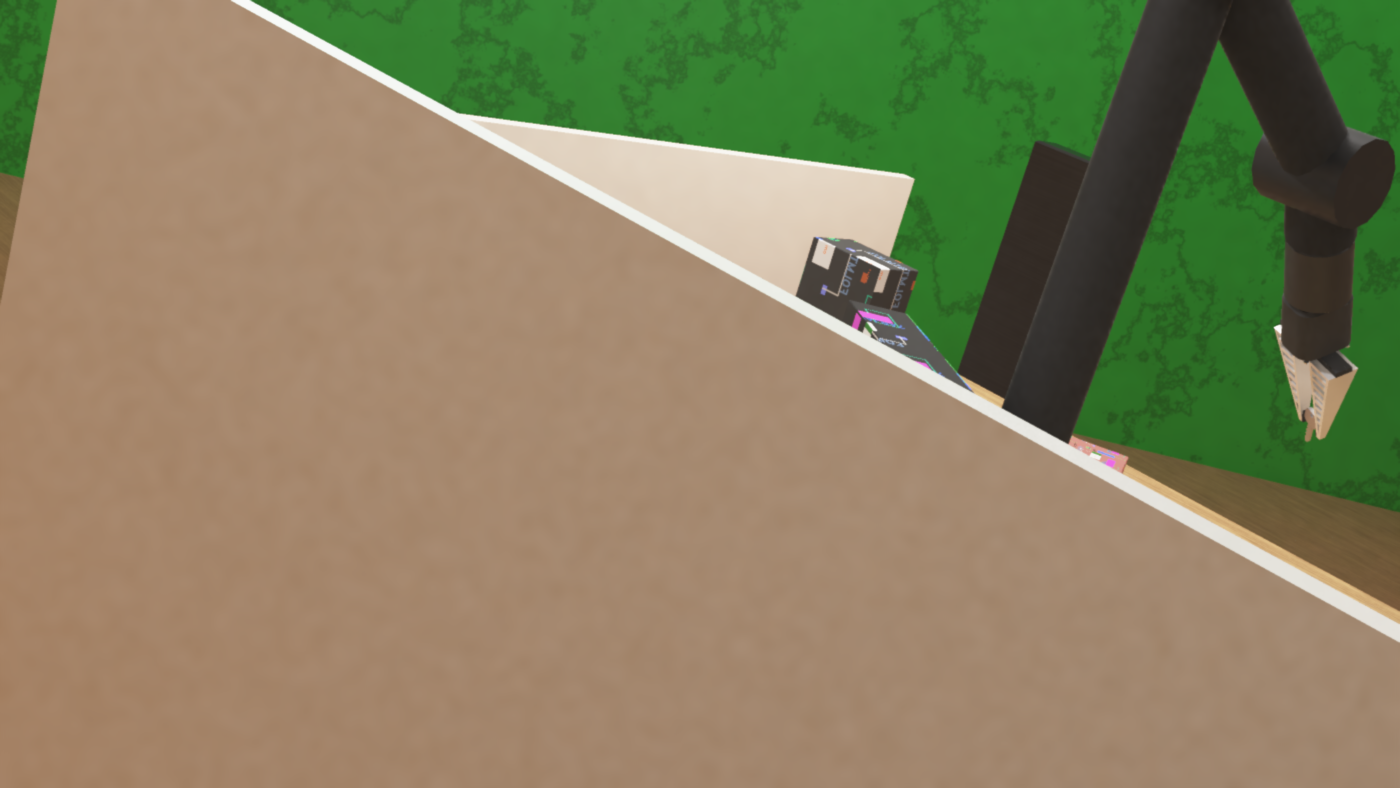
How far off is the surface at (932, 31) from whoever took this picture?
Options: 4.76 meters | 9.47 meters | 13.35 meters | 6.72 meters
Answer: 4.76 meters
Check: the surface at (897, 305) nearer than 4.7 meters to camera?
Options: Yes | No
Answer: Yes
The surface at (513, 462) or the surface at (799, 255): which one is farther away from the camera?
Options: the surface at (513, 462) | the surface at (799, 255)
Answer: the surface at (799, 255)
